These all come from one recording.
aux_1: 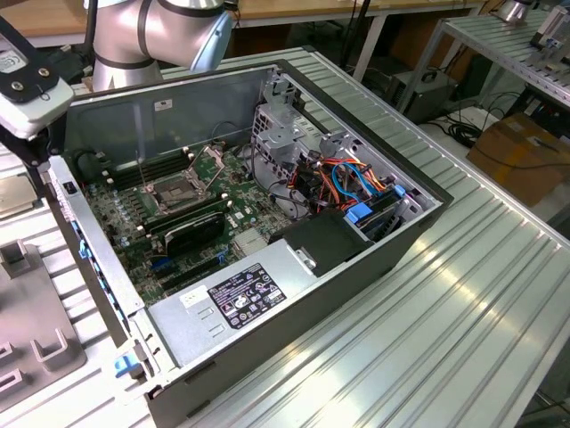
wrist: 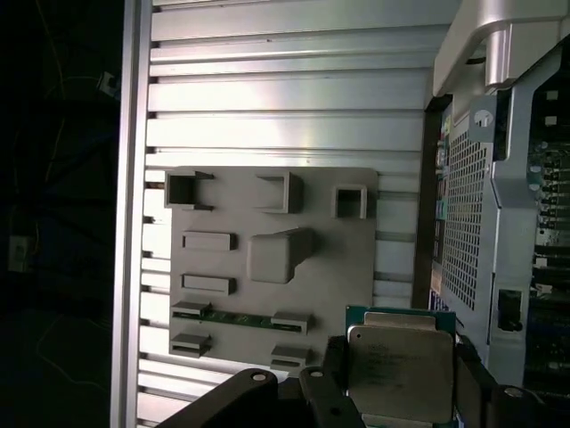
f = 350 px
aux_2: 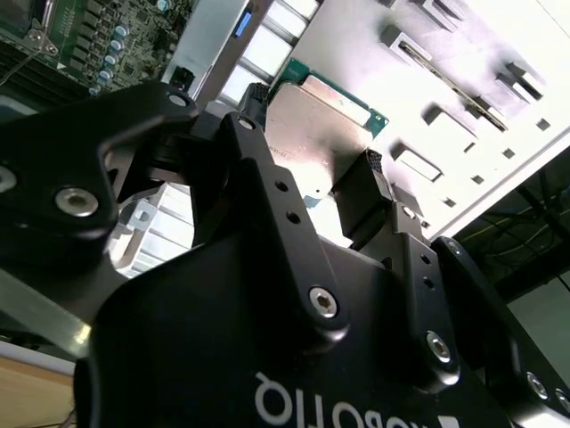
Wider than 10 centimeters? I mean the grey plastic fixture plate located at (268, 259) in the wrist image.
yes
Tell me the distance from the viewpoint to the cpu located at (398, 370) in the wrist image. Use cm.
about 15.2 centimeters
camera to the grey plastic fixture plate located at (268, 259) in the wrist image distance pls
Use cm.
about 21.8 centimeters
